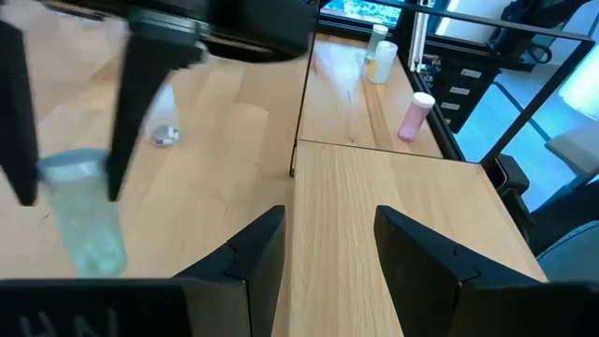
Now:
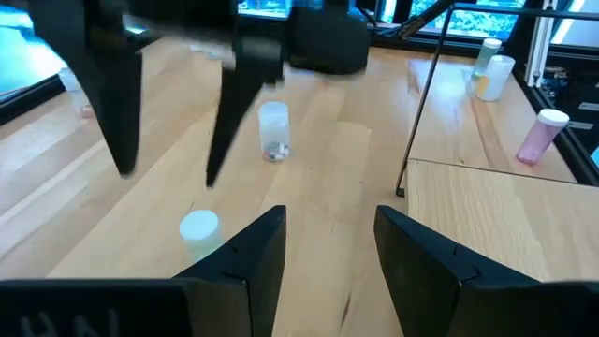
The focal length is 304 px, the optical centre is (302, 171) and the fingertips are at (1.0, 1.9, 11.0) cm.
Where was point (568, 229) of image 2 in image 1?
[428, 200]
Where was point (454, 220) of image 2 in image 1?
[336, 197]
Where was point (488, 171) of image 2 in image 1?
[369, 150]
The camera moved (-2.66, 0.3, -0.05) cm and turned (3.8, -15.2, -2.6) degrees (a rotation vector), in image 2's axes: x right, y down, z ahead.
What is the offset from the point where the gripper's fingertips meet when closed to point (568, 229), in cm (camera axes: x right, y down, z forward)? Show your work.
Same point in image 1: (428, 200)
Lens distortion: small, but the point shifts too little to triangulate reliably
Depth by eye ~ 23.2 cm
Right of the camera ~ 20.6 cm
Down from the camera ~ 4.5 cm
Offset = (right, down, depth) - fingertips = (20.6, 4.5, 23.2) - (1.0, 1.9, 11.0) = (19.6, 2.6, 12.2) cm
Would the fingertips close on that exact spot? no
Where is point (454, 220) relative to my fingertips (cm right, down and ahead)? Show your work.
Same point in image 1: (336, 197)
Lens distortion: small
Corrected for the turn = (336, 197) rotated by (-3.8, 15.2, 2.6) degrees = (421, 224)
Shift in x = 421 - 454 = -33 px
Pixels from centre = 421 - 302 = 119 px
Depth = (focal length * move right - pixels from centre * move ahead) / shift = (304 * (-2.66) - 119 * (-0.05)) / (-33) = (-808.64 - (-5.95)) / (-33) = -802.69 / (-33) = 24.3 cm
Right of the camera ~ 12.3 cm
Down from the camera ~ 3.9 cm
Offset = (right, down, depth) - fingertips = (12.3, 3.9, 24.3) - (1.0, 1.9, 11.0) = (11.3, 2.0, 13.3) cm
Would the fingertips close on that exact spot? no
